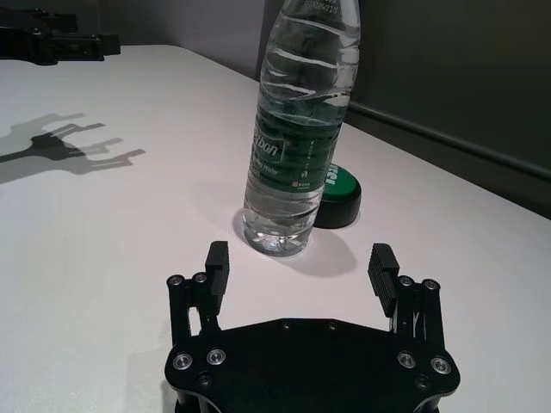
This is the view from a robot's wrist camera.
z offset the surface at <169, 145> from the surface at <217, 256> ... 25cm
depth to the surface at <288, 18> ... 19cm
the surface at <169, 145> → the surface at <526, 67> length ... 80cm
